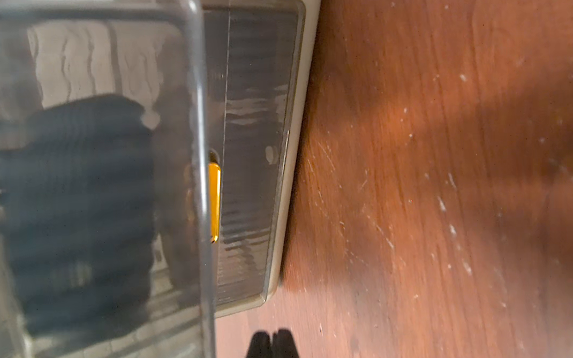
Depth estimate for the spot at pixel [294, 42], please. Tell me briefly.
=> It's roughly 15.4cm from the lens.
How distant is the spot at pixel [346, 226] from the spot at pixel [552, 306]? Tell me briefly.
=> It's about 8.8cm.
Which one is closer up, the spot at pixel [552, 306] or the spot at pixel [319, 117]? Tell me briefly.
=> The spot at pixel [552, 306] is in front.
